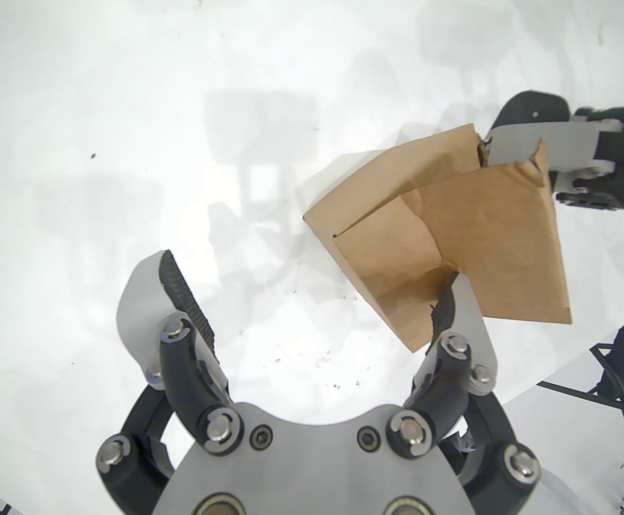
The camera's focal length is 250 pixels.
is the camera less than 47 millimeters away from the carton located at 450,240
no
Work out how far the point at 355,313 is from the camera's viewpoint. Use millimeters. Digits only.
213
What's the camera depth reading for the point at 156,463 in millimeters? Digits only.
67
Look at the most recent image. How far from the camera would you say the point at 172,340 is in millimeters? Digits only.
74
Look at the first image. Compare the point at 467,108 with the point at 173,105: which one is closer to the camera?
point at 173,105
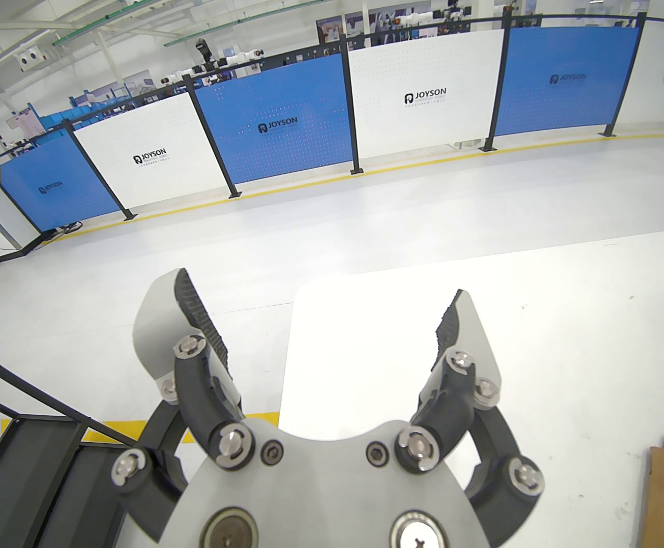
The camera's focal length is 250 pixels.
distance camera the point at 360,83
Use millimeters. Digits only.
2222
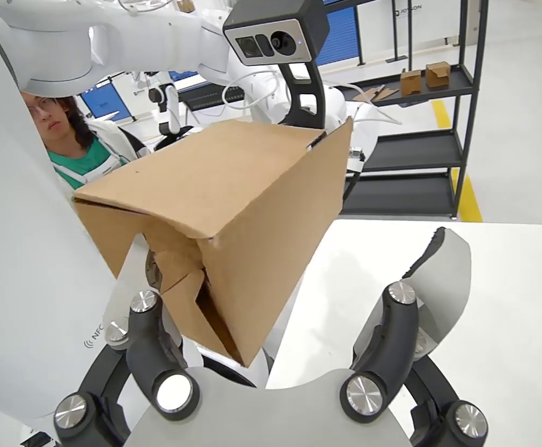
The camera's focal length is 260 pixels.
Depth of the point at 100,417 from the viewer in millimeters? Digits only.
66
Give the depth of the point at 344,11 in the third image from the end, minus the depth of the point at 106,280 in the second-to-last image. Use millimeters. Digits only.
-1845
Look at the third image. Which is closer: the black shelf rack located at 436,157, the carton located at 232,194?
carton
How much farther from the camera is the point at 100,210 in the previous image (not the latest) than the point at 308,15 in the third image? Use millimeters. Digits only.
2728
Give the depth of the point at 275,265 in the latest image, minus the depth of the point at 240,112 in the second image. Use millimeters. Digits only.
-2219
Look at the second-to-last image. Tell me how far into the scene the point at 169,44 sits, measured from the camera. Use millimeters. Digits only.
3623
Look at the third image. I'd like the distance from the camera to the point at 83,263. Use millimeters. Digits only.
293
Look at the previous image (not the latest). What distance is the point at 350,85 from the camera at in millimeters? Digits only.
2223
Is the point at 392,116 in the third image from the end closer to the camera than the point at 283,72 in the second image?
yes
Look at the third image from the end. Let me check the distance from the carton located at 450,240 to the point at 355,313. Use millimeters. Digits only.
122
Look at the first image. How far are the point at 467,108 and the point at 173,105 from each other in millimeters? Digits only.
201
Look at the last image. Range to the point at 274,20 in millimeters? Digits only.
155
